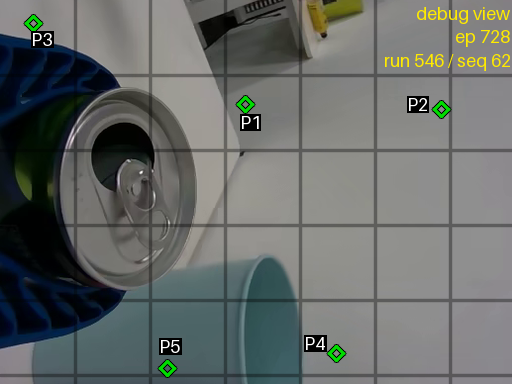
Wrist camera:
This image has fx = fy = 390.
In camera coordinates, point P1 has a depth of 133.0 cm.
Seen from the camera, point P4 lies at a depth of 43.8 cm.
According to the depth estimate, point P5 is 30.6 cm from the camera.
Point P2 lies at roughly 84.6 cm from the camera.
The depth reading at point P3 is 42.8 cm.
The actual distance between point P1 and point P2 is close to 66.4 cm.
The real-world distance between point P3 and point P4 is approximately 50.5 cm.
